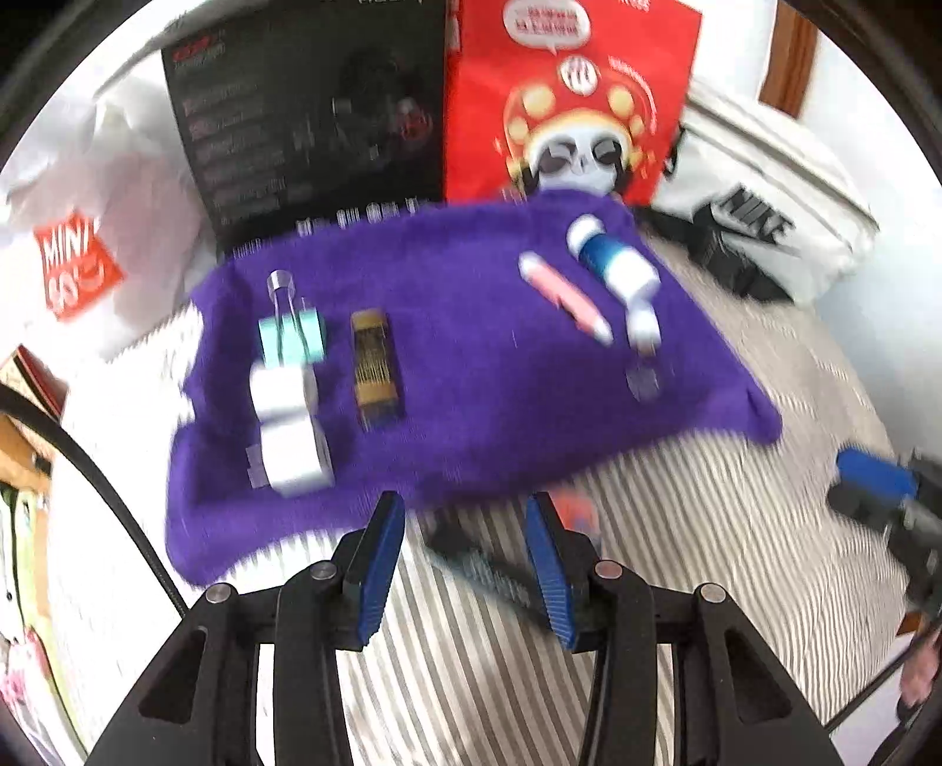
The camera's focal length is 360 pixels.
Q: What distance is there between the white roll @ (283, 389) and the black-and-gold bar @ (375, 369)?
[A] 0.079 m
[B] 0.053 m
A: [B]
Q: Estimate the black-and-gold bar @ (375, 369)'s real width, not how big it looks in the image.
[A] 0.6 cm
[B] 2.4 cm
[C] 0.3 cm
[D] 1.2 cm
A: [B]
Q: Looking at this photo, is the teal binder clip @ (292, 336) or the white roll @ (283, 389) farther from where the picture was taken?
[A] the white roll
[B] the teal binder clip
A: [B]
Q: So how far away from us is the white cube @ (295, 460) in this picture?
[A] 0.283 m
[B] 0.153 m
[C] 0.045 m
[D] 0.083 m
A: [B]
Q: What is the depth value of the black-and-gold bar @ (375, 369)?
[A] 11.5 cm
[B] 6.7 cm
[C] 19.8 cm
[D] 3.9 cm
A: [C]
